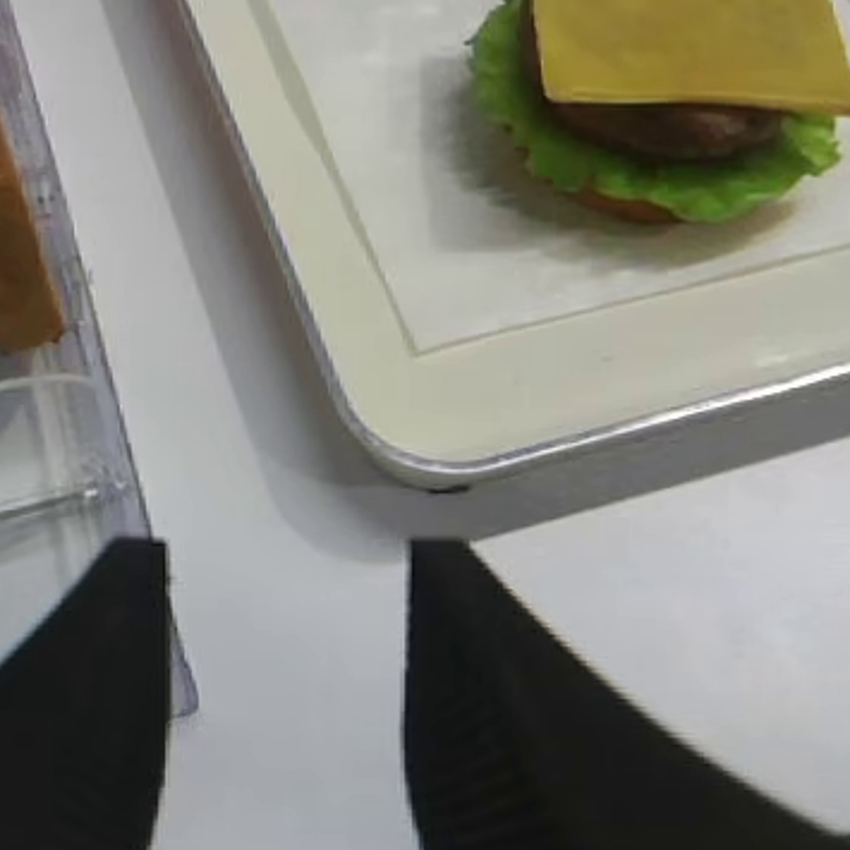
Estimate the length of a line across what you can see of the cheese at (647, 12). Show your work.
Real size ≈ 8.9 cm
Edges: (534, 9), (836, 19)
Size in the image = √((836 − 534)² + (19 − 9)²) = 302 px
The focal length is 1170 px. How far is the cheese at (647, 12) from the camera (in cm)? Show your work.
Depth = focal length × real size ÷ size in the image = 1170 × 8.9 ÷ 302 = 34.5 cm
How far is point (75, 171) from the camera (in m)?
0.380
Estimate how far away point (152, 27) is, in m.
0.419
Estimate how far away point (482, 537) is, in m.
0.308
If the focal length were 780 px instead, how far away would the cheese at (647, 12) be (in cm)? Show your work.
Depth = focal length × real size ÷ size in the image = 780 × 8.9 ÷ 302 = 23.0 cm
